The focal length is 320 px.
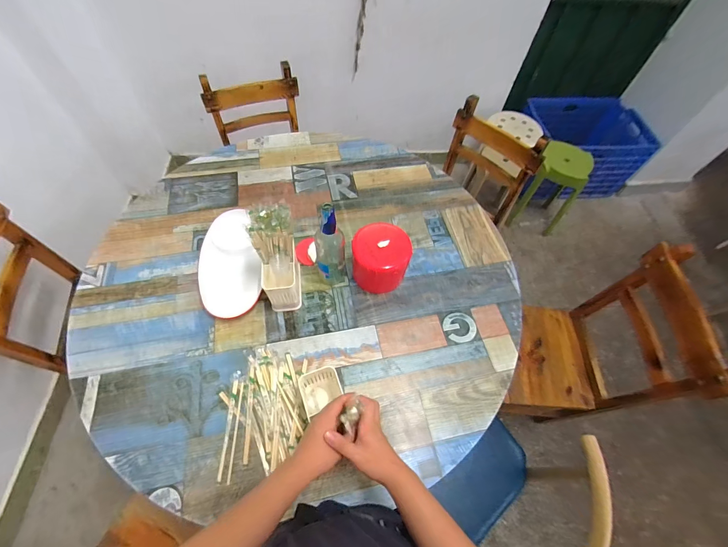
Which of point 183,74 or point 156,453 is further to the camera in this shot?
point 183,74

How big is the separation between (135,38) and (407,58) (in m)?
1.29

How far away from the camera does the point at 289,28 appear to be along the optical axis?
154.9 centimetres

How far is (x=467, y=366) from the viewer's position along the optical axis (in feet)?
2.57

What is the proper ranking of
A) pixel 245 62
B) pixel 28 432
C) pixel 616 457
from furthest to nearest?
1. pixel 245 62
2. pixel 616 457
3. pixel 28 432

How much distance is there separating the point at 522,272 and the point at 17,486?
8.047 feet

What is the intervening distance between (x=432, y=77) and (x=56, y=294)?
2.00m

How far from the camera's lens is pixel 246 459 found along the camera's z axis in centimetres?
65.2

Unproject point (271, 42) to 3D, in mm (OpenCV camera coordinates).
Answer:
(-468, -1165, 1604)

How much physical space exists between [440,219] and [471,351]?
425 millimetres

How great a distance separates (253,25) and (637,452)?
105.79 inches

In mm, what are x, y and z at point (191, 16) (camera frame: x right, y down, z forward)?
(-816, -1211, 1498)

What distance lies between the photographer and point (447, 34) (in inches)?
60.34

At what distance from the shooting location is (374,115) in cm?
183.5

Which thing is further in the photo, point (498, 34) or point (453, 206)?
point (498, 34)

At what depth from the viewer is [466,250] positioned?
954 mm

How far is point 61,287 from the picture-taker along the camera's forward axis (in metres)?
1.29

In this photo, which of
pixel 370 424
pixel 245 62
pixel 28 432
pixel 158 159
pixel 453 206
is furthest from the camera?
pixel 158 159

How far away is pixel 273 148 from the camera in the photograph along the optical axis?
1.13 meters

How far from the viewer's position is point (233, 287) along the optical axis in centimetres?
83.5

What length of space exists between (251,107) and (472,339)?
4.038 feet

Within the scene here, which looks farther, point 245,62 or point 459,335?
point 245,62

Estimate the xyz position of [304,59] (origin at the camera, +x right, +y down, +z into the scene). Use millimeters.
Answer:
(-309, -1105, 1641)
